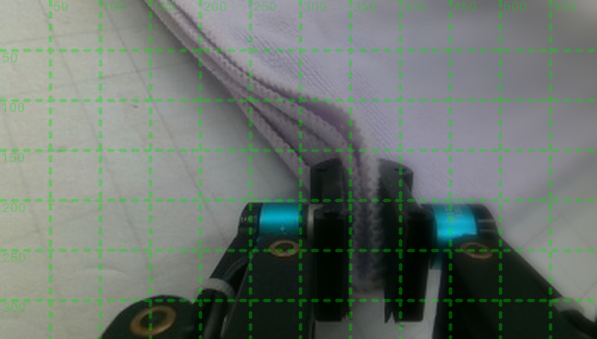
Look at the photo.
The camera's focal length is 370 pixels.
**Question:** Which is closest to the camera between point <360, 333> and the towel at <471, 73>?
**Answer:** Point <360, 333>.

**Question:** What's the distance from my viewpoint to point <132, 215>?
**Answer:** 10.3 centimetres.

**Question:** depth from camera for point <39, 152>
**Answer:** 10.8 centimetres.

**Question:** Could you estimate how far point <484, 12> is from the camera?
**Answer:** 22.0 centimetres.

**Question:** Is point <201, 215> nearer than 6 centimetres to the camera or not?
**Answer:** No.

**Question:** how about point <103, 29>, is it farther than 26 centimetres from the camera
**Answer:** No.

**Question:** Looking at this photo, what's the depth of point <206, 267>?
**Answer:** 9.9 centimetres.

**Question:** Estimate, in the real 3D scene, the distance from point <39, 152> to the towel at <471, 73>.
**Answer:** 18.0 centimetres.

